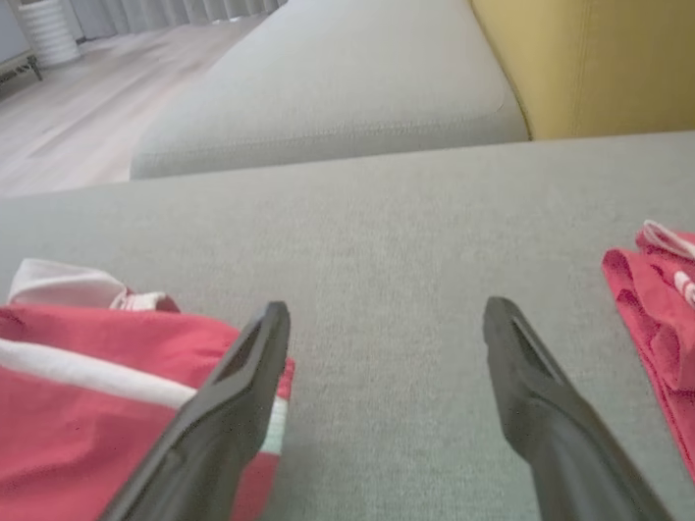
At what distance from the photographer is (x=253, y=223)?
0.38 m

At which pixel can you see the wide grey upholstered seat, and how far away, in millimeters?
(379, 198), 375 millimeters

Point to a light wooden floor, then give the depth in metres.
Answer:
[75,100], 2.406 metres

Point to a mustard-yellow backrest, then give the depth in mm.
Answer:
(683, 2), 440 mm

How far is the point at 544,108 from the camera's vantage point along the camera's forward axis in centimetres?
59.2

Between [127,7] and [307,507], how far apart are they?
169.71 inches

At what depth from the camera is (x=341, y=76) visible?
2.336 ft

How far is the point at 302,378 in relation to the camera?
9.55 inches

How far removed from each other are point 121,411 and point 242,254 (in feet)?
0.55

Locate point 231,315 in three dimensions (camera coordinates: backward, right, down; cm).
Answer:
(-28.8, -6.8, 3.2)

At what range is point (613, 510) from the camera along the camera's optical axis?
0.06 metres

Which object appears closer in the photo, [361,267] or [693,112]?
[361,267]

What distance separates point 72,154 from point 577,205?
1.87 metres

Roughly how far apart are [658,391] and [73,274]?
0.28 metres

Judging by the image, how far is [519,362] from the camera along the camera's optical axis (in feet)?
0.28

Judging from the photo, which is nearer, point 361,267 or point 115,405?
point 115,405

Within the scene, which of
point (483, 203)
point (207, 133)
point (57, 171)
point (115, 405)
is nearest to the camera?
point (115, 405)

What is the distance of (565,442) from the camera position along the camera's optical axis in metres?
0.07

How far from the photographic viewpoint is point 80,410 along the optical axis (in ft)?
0.61

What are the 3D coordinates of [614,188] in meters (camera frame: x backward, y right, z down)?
(-0.336, 0.192, -0.052)
